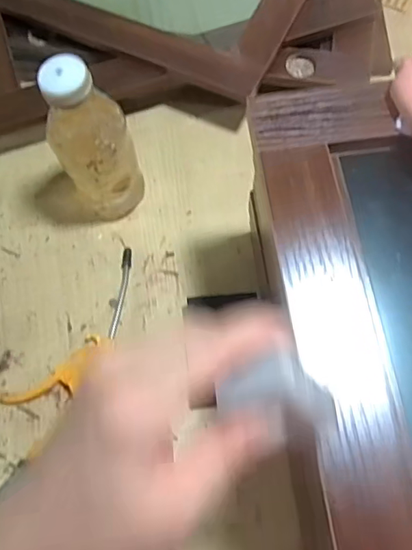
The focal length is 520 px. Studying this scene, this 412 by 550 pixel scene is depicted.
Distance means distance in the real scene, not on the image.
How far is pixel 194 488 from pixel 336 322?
0.424ft

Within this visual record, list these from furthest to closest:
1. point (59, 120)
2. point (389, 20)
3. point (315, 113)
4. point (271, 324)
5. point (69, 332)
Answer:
1. point (389, 20)
2. point (69, 332)
3. point (59, 120)
4. point (315, 113)
5. point (271, 324)

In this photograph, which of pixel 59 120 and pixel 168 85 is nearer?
pixel 59 120

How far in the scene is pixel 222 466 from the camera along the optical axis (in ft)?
0.710

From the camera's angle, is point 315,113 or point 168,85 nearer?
point 315,113

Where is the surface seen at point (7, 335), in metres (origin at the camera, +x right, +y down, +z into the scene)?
(-0.202, 0.061, 0.534)

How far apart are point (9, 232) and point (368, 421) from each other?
17.11 inches

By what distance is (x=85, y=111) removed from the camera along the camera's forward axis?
0.424 meters

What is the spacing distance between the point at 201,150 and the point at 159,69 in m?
0.103

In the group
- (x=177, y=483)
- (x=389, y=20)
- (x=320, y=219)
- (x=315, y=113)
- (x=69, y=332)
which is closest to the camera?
(x=177, y=483)

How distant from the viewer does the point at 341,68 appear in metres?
0.596

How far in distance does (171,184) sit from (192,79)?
0.118 m

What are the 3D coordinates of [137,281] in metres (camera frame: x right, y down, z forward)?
(-0.072, 0.006, 0.549)

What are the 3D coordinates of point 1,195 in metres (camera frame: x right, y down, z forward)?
(-0.234, -0.091, 0.586)

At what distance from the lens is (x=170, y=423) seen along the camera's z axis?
0.690 feet

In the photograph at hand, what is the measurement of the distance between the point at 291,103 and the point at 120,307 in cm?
28.3

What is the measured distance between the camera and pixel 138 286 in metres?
0.547

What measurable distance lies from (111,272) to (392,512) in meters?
0.362

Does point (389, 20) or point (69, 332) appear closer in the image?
point (69, 332)

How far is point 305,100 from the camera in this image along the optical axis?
0.351 metres

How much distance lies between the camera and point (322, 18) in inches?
23.71

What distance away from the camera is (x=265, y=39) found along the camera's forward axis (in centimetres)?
57.0

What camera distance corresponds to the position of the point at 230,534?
46.9 centimetres
